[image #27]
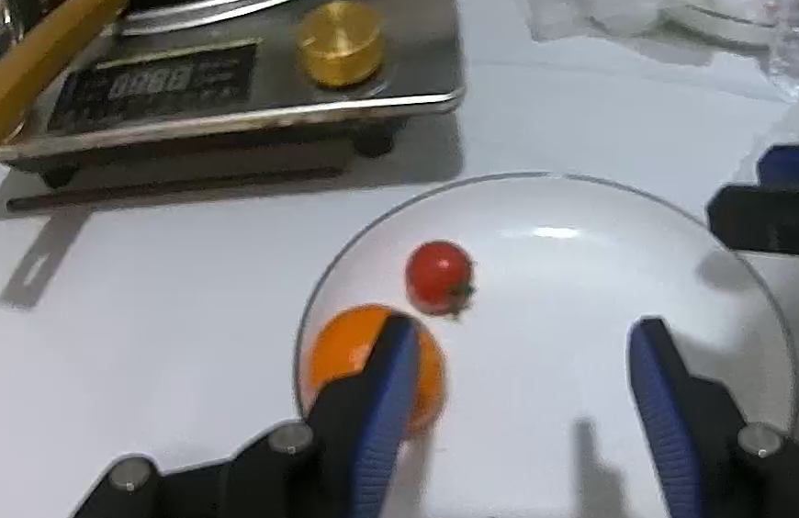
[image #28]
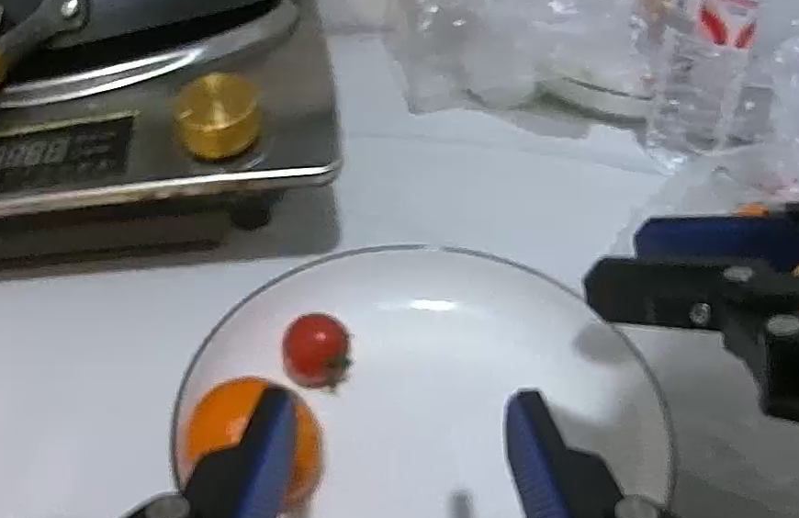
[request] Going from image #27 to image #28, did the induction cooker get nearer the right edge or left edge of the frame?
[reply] left edge
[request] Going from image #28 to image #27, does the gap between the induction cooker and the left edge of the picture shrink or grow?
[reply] grow
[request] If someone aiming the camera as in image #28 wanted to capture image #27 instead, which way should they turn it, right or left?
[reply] left
